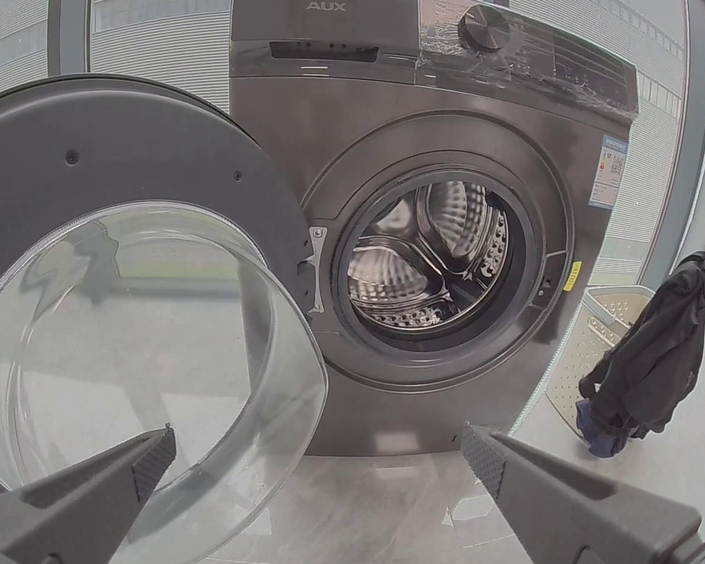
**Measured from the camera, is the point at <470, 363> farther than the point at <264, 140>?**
yes

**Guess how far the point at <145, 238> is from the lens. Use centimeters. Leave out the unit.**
17.2

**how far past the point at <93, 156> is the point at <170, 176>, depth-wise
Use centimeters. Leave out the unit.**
5.1

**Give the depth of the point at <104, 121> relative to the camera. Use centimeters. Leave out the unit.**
12.9

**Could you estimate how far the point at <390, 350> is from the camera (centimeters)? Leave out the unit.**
51.2

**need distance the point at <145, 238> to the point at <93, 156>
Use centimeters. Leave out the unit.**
6.1

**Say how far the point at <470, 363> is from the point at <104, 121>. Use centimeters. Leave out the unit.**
60.2

